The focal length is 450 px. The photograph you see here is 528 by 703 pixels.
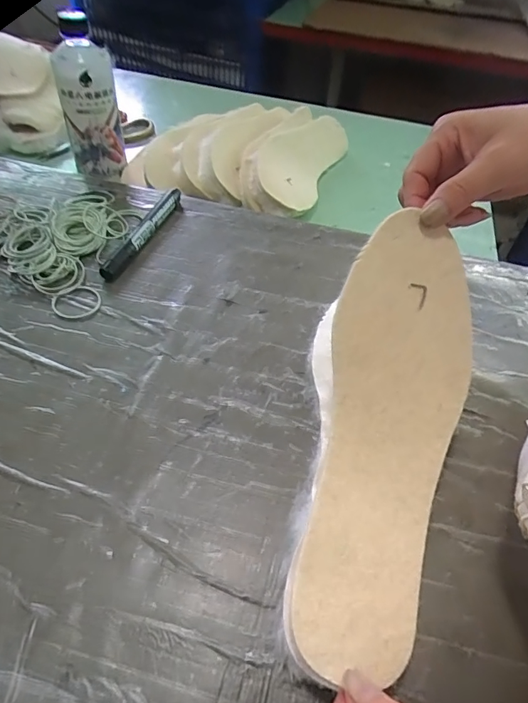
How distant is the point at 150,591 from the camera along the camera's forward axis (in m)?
0.261

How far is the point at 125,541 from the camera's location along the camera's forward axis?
0.910 ft

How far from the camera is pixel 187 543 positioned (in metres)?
0.280

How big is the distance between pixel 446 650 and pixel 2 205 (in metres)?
0.551

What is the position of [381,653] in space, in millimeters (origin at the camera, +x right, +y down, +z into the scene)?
(59, 151, 222)

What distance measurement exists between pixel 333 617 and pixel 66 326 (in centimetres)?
30.2

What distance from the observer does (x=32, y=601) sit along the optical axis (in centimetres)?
25.3

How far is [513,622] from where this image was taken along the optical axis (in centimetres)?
25.6

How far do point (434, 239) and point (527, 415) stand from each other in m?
0.159

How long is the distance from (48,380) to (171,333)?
0.337 feet

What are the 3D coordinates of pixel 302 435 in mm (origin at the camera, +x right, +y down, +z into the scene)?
(29, 62, 331)

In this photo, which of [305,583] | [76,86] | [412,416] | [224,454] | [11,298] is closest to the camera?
[305,583]

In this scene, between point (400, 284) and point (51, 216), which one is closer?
point (400, 284)

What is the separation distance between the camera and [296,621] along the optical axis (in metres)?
0.224

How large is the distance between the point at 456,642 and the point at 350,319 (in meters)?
0.194

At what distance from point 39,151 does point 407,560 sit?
2.284ft

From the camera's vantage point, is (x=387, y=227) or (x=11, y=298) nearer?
(x=387, y=227)

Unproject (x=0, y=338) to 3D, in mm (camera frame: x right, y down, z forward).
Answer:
(-220, -11, 373)

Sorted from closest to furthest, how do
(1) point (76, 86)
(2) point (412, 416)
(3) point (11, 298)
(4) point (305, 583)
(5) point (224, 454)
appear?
1. (4) point (305, 583)
2. (2) point (412, 416)
3. (5) point (224, 454)
4. (3) point (11, 298)
5. (1) point (76, 86)

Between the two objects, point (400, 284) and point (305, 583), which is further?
point (400, 284)

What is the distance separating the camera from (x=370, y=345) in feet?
0.948

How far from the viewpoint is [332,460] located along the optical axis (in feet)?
0.877

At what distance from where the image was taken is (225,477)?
12.13 inches
